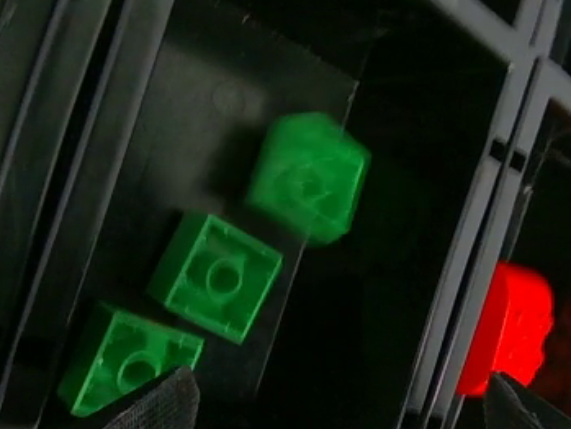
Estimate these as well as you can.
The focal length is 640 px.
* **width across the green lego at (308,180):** 36 mm
